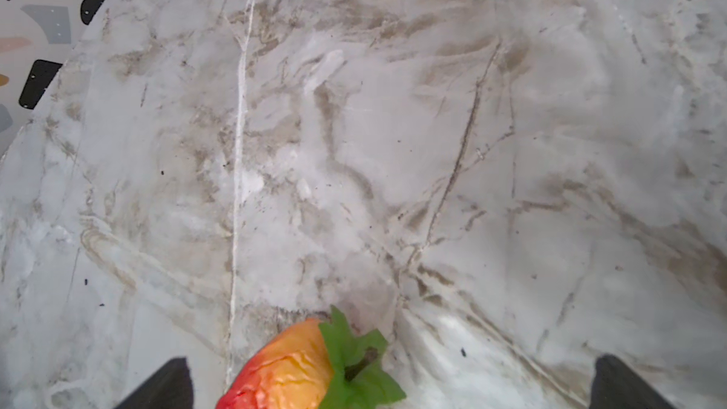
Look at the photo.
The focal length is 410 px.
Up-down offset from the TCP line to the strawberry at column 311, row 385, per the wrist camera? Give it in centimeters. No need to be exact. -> down by 5
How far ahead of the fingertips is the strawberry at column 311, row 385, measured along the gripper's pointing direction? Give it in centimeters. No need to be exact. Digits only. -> 3
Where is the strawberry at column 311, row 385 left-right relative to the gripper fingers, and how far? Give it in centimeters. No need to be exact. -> left by 3
